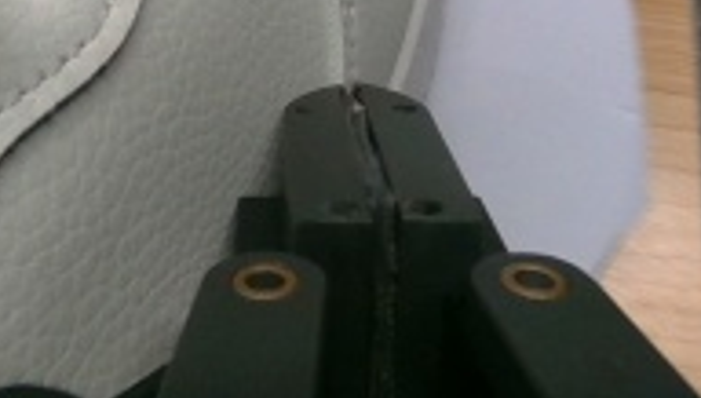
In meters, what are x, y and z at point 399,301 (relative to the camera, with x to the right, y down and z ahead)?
(0.005, 0.010, 0.081)

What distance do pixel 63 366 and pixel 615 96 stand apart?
12.4 cm

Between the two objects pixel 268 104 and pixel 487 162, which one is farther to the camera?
pixel 487 162

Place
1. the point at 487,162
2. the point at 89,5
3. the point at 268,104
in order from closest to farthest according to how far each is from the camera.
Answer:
the point at 89,5, the point at 268,104, the point at 487,162

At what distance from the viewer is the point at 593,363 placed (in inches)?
2.54

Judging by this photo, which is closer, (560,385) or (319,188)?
(560,385)

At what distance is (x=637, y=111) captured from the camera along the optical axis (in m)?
0.162

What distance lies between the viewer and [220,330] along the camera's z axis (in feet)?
0.216

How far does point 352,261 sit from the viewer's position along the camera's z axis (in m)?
0.081

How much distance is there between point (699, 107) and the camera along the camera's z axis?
18.5cm

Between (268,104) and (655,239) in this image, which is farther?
(655,239)

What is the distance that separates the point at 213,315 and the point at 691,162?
0.469 feet

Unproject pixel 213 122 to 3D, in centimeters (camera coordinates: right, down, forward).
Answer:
(-1.6, -0.9, 9.3)

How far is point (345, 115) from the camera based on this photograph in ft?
0.337

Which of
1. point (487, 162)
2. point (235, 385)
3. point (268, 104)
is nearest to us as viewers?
point (235, 385)

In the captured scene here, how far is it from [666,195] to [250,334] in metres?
0.137

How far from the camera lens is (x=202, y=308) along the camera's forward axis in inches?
2.70

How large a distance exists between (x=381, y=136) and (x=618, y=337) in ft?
0.124

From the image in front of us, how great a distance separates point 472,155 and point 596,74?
32 mm

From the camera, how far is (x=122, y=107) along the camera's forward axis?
8.3 centimetres

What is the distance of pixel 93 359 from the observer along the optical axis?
3.13 inches

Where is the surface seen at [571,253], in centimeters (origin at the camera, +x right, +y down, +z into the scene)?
(4.0, 1.0, 15.3)
